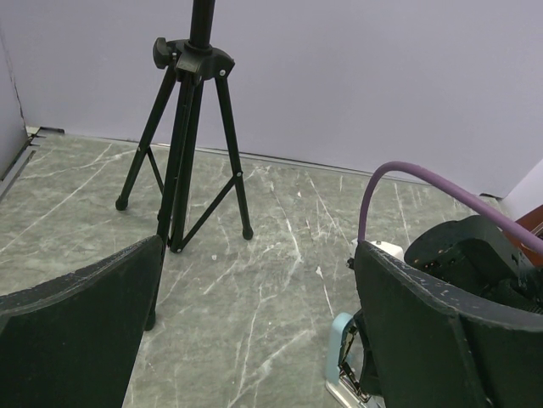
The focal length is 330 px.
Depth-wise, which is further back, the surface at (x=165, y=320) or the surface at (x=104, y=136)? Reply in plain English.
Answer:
In terms of distance to the camera, between the surface at (x=165, y=320) and the surface at (x=104, y=136) the larger belongs to the surface at (x=104, y=136).
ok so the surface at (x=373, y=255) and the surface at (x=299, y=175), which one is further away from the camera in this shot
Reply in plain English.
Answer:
Of the surface at (x=373, y=255) and the surface at (x=299, y=175), the one sitting further away is the surface at (x=299, y=175).
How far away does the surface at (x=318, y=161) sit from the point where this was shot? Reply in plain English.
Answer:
In camera coordinates, the surface at (x=318, y=161) has a depth of 32.0 inches.
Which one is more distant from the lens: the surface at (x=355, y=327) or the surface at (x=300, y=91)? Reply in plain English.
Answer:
Of the surface at (x=355, y=327) and the surface at (x=300, y=91), the one farther from the camera is the surface at (x=300, y=91).
